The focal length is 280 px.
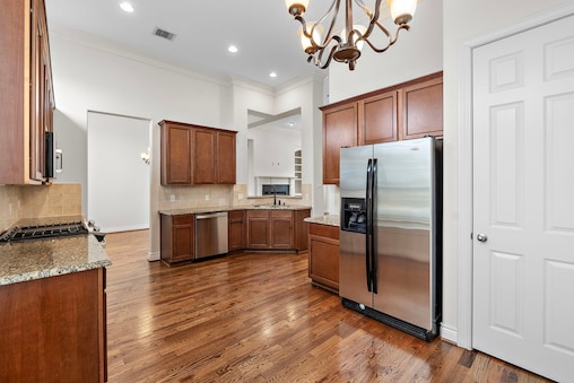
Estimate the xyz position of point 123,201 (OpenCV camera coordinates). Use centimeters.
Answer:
(-451, 27, 775)

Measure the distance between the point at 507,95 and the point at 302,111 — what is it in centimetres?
413

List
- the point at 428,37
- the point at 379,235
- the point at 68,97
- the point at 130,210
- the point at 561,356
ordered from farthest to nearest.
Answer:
the point at 130,210 > the point at 68,97 > the point at 428,37 > the point at 379,235 > the point at 561,356

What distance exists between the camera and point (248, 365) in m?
2.08

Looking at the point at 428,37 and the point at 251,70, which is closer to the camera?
the point at 428,37

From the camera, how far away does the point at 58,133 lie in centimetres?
398

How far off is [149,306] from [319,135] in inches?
159

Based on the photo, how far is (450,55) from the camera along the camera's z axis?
7.47 feet

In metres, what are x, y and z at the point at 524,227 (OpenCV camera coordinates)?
(1.66, 0.25, 1.95)

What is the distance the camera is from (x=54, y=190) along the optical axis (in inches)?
135

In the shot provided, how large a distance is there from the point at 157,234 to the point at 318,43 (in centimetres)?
420

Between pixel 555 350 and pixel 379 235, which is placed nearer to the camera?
pixel 555 350

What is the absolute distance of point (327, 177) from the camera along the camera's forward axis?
12.7 feet

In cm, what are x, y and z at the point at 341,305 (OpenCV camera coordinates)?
(59, 122, 306)

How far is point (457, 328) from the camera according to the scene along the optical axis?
231cm

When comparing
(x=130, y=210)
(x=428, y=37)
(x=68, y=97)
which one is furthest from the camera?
(x=130, y=210)

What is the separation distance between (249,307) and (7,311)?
1.98 meters

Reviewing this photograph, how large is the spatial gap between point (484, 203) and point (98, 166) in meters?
8.29

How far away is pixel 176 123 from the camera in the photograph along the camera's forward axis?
4.67 meters

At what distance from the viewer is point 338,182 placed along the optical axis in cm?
373

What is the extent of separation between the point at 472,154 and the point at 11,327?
121 inches

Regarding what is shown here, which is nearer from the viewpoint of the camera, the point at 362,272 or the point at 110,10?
the point at 362,272

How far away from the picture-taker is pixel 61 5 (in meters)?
3.42
